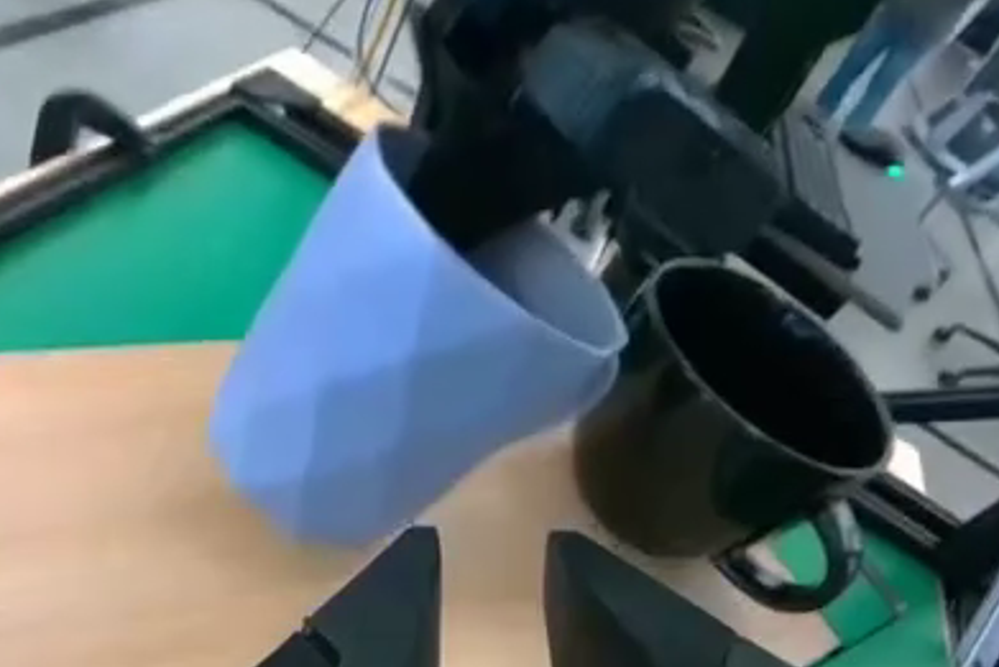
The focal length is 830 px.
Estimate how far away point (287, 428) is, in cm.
22.9
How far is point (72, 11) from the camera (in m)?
2.311
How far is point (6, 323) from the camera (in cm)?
46.8
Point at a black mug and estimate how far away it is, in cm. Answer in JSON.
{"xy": [734, 433], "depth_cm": 28.1}
